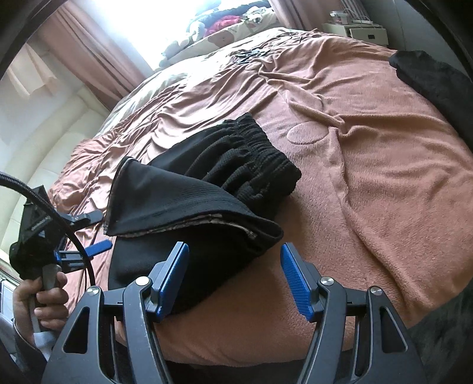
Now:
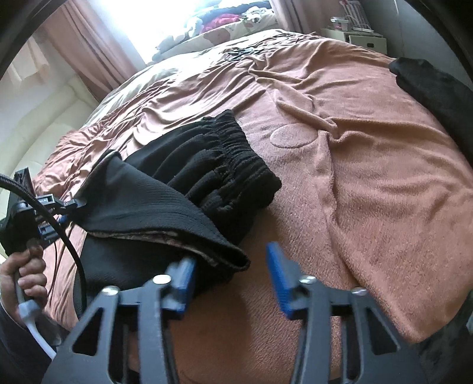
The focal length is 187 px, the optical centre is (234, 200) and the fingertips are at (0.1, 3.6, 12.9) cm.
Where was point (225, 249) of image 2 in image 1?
[262, 223]
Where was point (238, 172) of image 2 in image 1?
[265, 166]
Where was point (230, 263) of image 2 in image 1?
[267, 234]
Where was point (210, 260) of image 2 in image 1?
[250, 234]
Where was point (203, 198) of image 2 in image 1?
[237, 189]
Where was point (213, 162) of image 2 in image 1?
[241, 159]
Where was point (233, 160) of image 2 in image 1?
[259, 157]
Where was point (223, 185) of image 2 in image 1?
[253, 178]
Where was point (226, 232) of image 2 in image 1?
[258, 214]
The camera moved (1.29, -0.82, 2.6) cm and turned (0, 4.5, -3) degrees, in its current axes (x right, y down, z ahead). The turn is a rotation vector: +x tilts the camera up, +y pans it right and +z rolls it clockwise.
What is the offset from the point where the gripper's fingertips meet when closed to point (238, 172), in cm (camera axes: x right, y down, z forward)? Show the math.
Match in image 1: (265, 166)
Lens distortion: small
With the camera's turn undone = (265, 166) rotated by (0, -4.5, 3) degrees = (252, 168)
Parallax in x = 252 − 238 = 14 px
Pixels from centre = 252 − 234 = 18 px
Depth = (focal length × move right − pixels from centre × move ahead) / parallax = (187 × 1.29 − 18 × 2.6) / 14 = (241.23 − 46.8) / 14 = 194.43 / 14 = 13.9 cm
Right of the camera = (x − centre x) × depth / focal length = (238 − 234) × 13.9 / 187 = 0.3 cm
Down from the camera = (y − centre y) × depth / focal length = (172 − 200) × 13.9 / 187 = -2.1 cm
From the fingertips = (right, down, depth) − fingertips = (0.3, -2.1, 13.9) − (0.1, 3.6, 12.9) = (0.2, -5.7, 1.0) cm
Would the fingertips close on that exact spot? no
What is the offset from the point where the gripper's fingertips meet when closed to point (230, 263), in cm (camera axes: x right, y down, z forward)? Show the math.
Match in image 1: (267, 234)
Lens distortion: too large to triangulate
Estimated depth ≈ 11.4 cm
Right of the camera ≈ -0.3 cm
Down from the camera ≈ 4.0 cm
From the fingertips = (right, down, depth) − fingertips = (-0.3, 4.0, 11.4) − (0.1, 3.6, 12.9) = (-0.4, 0.4, -1.5) cm
Would the fingertips close on that exact spot? yes
